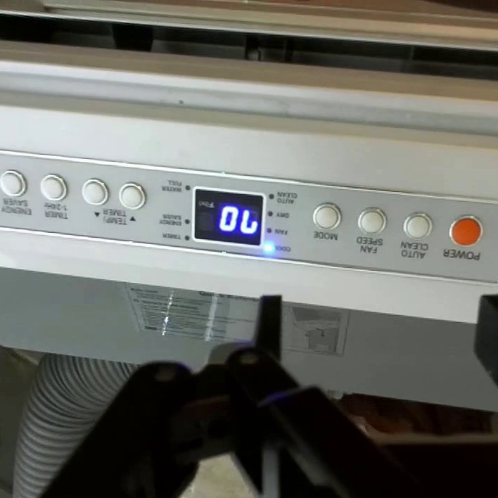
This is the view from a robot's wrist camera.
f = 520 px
the display at (228,213) measured width (meters) = 0.041
depth of the display at (228,213) (meters) = 0.301
range the orange button at (465,233) to the display at (228,213) (meters) = 0.136
